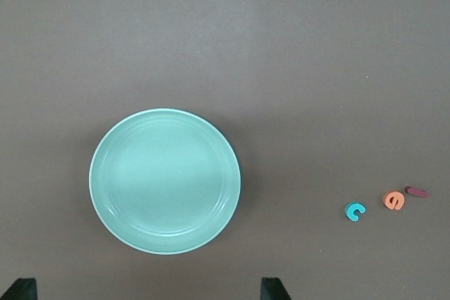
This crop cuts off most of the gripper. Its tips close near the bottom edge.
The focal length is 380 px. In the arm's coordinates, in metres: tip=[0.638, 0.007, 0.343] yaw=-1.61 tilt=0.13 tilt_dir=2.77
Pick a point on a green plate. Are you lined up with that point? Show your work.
Green plate: at (165, 173)
Spot straight below the gripper: (176, 136)
Gap right in the picture ≈ -0.016 m
Gap up in the picture ≈ -0.052 m
Picture right, in the arm's axes = (cos(yaw), sin(yaw)) = (cos(-1.61), sin(-1.61)) = (-0.039, -0.999)
Picture up, in the arm's axes = (-sin(yaw), cos(yaw)) = (0.999, -0.039)
Move = gap right × picture right + gap up × picture up = -0.016 × (-0.039, -0.999) + (-0.052) × (0.999, -0.039) = (-0.051, 0.018) m
Goal = tip + move = (0.638, 0.007) + (-0.051, 0.018) = (0.587, 0.025) m
Length of the move = √((-0.051)² + 0.018²) = 0.054 m
Lined up (within 0.02 m)? 0.054 ≥ 0.02, so no
